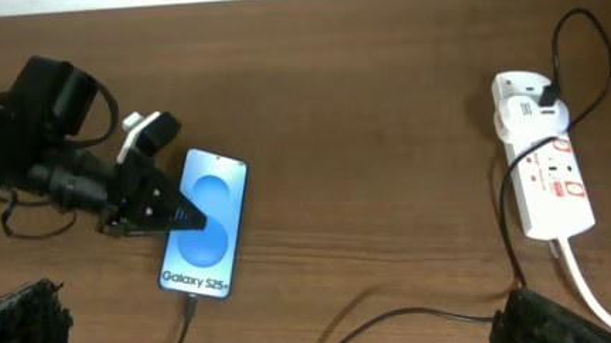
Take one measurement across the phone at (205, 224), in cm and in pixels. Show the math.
Real size ≈ 15.0 cm
Edge pixels: (194, 292), (218, 156)
Apparent size = √((218 - 194)² + (292 - 156)²) = 138 px
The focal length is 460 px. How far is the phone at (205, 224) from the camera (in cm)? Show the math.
Distance from the camera = focal length × real size / apparent size = 460 × 15.0 / 138 = 50.0 cm
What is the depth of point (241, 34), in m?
0.688
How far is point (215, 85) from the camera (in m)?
0.640
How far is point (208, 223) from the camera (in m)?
0.495
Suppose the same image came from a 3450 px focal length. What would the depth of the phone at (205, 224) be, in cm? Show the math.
Distance from the camera = focal length × real size / apparent size = 3450 × 15.0 / 138 = 375.0 cm
